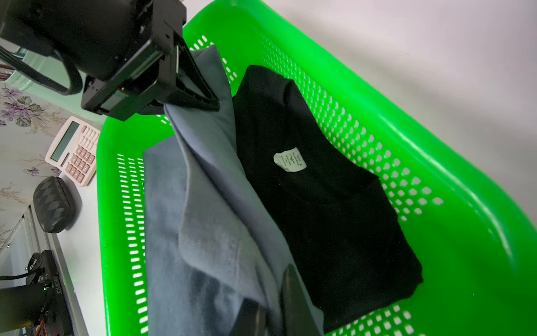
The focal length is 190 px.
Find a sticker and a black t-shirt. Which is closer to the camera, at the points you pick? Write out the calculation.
Sticker: at (289, 160), depth ≈ 21.4 cm
Black t-shirt: at (327, 204), depth ≈ 18.0 cm
Compare the depths: 18.0 < 21.4
Closer: black t-shirt
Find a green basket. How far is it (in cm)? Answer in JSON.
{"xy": [470, 235], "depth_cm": 11.0}
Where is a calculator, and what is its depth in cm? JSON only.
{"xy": [71, 154], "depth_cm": 44.1}
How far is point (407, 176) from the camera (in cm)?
13.2
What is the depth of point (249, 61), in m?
0.284
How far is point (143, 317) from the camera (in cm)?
16.3
